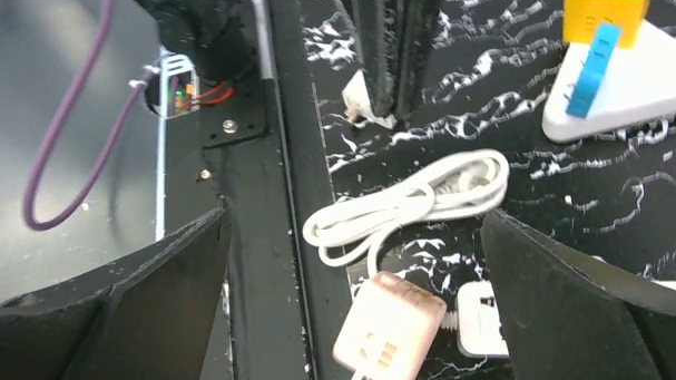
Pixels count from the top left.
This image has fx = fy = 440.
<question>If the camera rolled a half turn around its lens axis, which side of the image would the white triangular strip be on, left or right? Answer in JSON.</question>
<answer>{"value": "left"}</answer>
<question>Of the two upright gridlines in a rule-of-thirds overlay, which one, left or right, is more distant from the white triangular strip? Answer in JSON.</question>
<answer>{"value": "left"}</answer>
